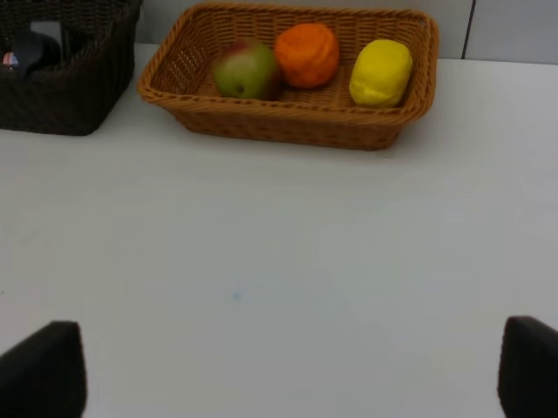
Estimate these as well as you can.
Of pixel [199, 91] and pixel [272, 205], the one farther from the camera is pixel [199, 91].
Pixel [254, 316] is at a depth of 43 centimeters.
Along the camera's viewing axis, pixel [196, 72] is 63 centimeters out.
Pixel [380, 84] and pixel [295, 340] differ in depth, and the closer of them is pixel [295, 340].
Pixel [532, 240] sits 46 centimeters from the camera.
Taking depth into account, pixel [380, 84] and pixel [254, 316] are 26 centimeters apart.
